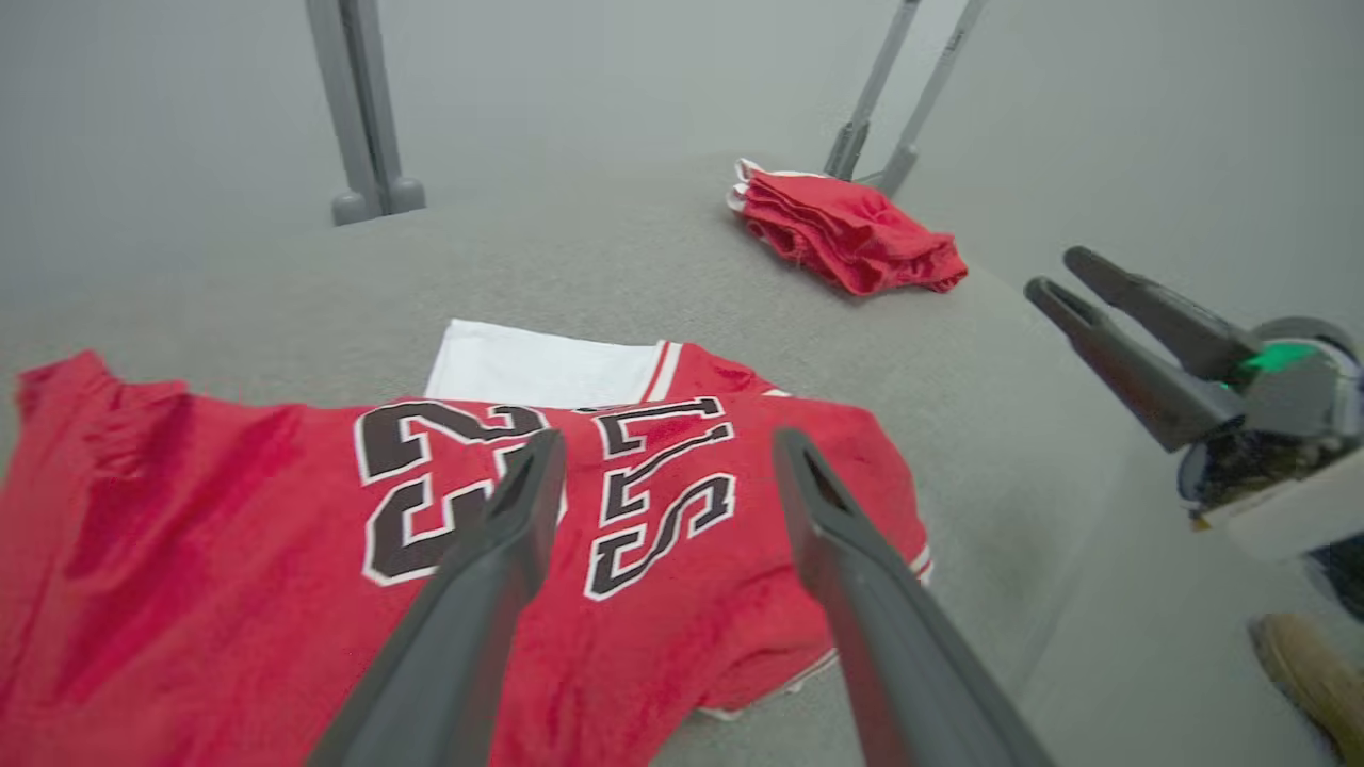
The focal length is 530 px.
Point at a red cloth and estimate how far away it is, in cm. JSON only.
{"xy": [831, 225], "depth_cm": 39.7}
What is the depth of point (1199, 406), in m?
0.18
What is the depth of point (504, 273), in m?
0.35
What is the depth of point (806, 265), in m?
0.43
